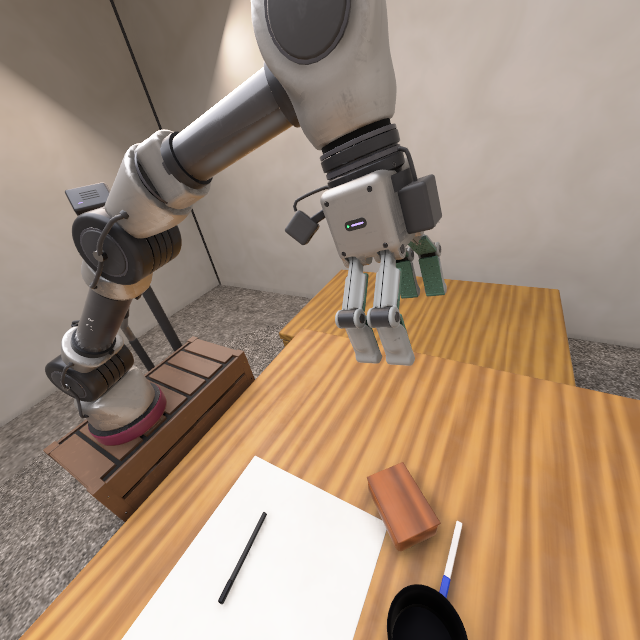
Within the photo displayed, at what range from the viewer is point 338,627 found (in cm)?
48.2

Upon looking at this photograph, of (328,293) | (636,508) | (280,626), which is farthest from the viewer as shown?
(328,293)

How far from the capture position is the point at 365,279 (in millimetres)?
245

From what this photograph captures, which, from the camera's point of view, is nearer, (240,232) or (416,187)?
(416,187)

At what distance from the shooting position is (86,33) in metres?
2.125

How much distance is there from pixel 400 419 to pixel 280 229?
7.298 feet

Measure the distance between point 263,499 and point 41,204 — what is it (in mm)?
2630

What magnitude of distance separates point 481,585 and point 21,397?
298.3 centimetres

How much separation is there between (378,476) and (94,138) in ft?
10.021

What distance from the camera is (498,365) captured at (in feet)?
4.029

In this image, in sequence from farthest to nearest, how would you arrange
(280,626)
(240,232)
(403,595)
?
(240,232)
(280,626)
(403,595)

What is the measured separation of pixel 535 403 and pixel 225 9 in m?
2.737

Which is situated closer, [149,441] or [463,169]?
[149,441]

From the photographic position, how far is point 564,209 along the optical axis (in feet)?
5.274

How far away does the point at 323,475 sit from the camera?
0.696m

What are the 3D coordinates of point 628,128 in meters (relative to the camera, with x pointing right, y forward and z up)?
(1.422, 1.339, 0.883)

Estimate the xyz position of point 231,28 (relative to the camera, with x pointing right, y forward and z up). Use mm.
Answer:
(-582, 1910, 1917)

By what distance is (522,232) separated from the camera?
1.761 meters

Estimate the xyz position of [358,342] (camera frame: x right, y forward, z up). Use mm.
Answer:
(33, 247, -19)

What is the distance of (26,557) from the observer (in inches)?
52.89

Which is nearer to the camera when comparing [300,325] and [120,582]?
[120,582]

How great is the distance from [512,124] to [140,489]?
219.8cm

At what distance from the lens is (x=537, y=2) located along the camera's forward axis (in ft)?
4.155
